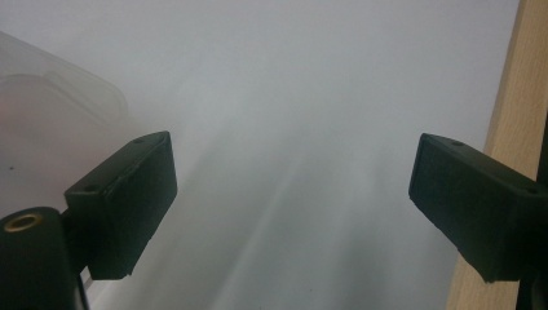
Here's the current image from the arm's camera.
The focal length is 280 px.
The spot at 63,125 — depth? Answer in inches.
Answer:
7.4 inches
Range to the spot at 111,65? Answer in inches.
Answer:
8.2 inches
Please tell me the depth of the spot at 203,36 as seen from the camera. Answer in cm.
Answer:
20.9 centimeters
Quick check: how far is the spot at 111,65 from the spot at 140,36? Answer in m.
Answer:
0.033 meters
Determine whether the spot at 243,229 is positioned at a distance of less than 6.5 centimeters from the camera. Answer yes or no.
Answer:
no
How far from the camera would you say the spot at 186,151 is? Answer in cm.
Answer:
16.1 centimeters
